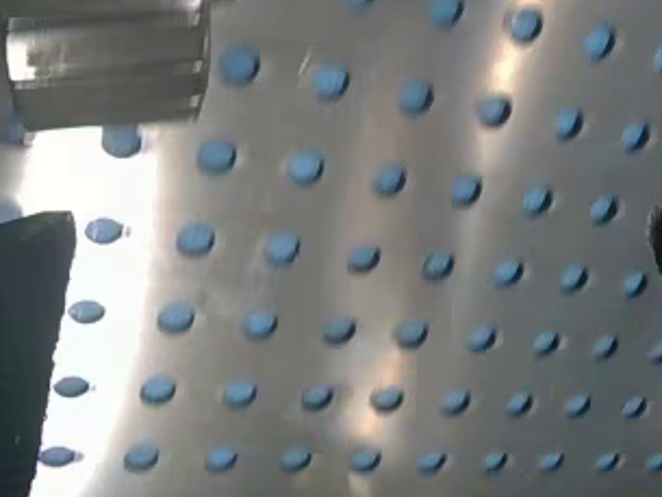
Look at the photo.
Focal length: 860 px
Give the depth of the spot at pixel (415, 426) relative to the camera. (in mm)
around 202 mm

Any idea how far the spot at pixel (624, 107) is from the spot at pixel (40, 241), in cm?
around 12.6 cm

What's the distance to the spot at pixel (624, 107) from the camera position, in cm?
around 17.6 cm

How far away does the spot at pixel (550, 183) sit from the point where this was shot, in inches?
around 7.1 in

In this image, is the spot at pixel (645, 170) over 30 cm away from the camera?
no

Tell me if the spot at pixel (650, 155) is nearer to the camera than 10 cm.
no

